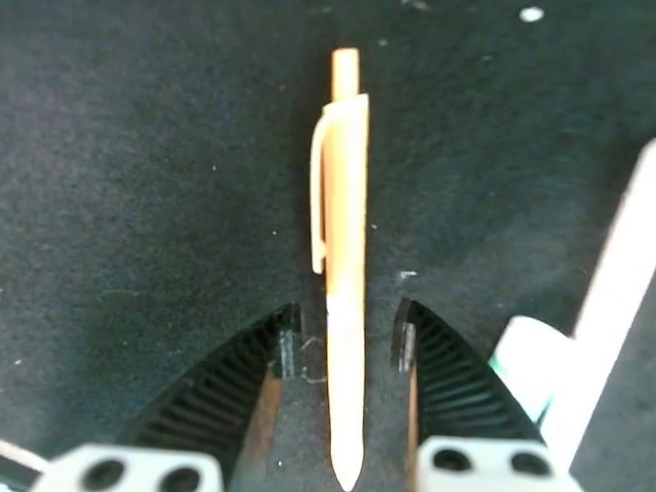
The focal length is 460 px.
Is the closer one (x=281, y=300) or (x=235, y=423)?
(x=235, y=423)

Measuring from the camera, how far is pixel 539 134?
0.130 meters

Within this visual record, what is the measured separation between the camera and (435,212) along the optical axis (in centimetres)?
13.8

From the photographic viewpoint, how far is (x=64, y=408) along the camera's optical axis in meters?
0.158

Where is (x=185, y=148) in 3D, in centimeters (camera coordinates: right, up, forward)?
(-4.2, 2.7, 12.6)

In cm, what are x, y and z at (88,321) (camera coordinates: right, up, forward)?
(-7.9, -2.3, 14.5)

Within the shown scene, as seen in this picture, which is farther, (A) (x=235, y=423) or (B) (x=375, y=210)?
(B) (x=375, y=210)

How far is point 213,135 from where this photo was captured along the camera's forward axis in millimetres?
125

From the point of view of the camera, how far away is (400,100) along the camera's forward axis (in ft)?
0.409

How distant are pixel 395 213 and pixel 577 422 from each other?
106 millimetres

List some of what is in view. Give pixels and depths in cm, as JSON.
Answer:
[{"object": "white pen", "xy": [615, 286], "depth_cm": 14.7}, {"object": "orange pen", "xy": [347, 257], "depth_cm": 13.4}]

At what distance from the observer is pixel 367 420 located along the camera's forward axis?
0.168 meters

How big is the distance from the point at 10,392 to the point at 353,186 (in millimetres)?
134

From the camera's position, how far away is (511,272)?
0.146 m

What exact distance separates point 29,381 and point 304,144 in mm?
121

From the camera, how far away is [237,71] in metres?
0.120

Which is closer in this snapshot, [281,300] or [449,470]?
[449,470]

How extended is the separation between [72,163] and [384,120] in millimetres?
86
